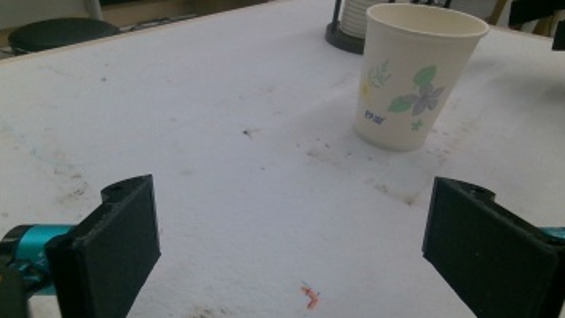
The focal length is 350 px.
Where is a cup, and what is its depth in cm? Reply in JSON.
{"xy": [423, 37], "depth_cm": 19.0}
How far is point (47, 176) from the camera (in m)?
0.206
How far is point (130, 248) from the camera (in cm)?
8.5
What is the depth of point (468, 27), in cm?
21.9
